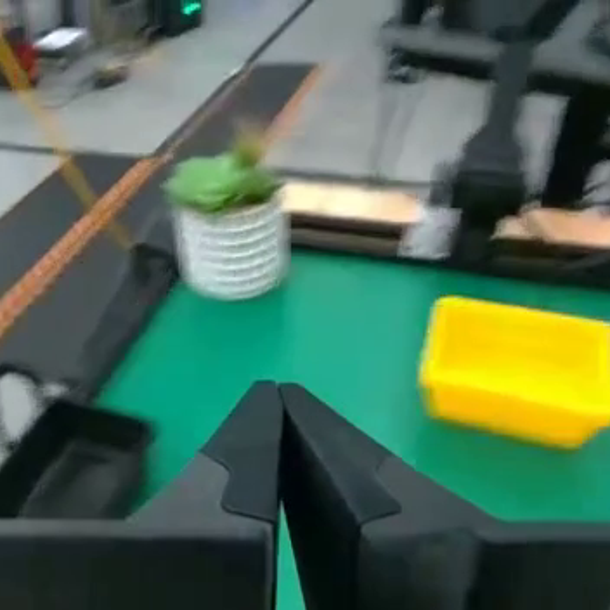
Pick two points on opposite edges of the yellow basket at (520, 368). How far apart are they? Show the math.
Physical span ≈ 13.0 cm
Edge pixels: (512, 439), (535, 309)
Span in pixels = √((535 - 512)² + (439 - 309)²) = 132 px
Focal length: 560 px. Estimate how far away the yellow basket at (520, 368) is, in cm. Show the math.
Distance from the camera = focal length × physical span / span in pixels = 560 × 13.0 / 132 = 55.2 cm
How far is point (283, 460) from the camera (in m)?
0.086
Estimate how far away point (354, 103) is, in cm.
335.7
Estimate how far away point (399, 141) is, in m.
2.920
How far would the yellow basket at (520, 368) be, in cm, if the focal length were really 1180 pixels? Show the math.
Distance from the camera = focal length × physical span / span in pixels = 1180 × 13.0 / 132 = 116.2 cm
